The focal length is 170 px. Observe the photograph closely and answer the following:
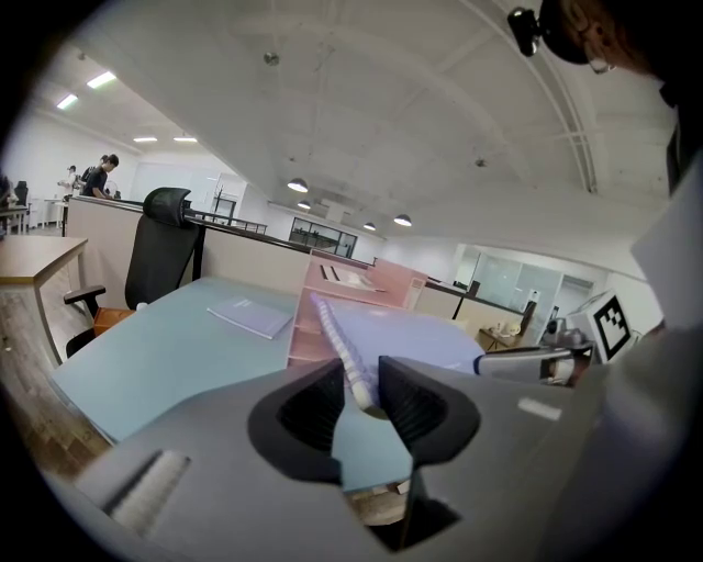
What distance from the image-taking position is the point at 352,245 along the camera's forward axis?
6369 mm

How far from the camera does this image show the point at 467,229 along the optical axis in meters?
3.558

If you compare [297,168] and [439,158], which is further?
[297,168]

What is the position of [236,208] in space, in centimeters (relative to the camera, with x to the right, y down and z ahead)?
(-343.9, -205.9, 401.6)

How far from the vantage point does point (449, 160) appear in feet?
8.633

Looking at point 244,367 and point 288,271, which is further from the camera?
point 288,271

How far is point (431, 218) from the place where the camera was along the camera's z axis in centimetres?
457.2

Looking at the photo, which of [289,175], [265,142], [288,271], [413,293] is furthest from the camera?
[289,175]

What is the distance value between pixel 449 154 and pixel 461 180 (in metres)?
0.850

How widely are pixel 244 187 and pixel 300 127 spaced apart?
97.19 inches

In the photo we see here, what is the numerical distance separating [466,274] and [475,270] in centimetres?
31.4

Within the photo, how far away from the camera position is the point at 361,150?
3.184 meters

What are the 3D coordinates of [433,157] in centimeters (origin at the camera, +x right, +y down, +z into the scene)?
(160.0, -246.5, 273.4)

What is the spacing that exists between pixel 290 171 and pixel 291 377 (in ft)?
19.213

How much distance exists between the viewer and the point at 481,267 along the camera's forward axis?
455.7cm

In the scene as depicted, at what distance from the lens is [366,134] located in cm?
265.9

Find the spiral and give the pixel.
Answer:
(335, 340)

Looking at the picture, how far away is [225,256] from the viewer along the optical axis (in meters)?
0.703
